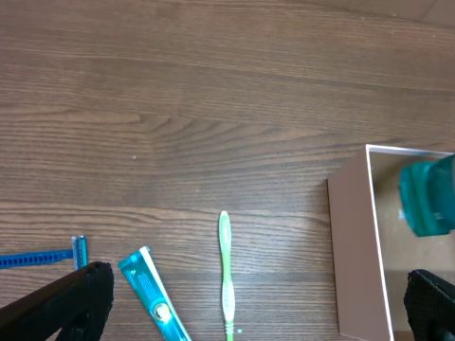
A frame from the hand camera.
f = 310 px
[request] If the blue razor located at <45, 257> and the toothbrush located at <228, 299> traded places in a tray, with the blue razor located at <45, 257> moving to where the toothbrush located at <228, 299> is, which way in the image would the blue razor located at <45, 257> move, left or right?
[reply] right
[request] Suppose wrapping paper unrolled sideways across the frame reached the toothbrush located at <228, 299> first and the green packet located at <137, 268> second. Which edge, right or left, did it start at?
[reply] right
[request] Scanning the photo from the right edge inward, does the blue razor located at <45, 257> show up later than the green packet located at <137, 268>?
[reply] yes
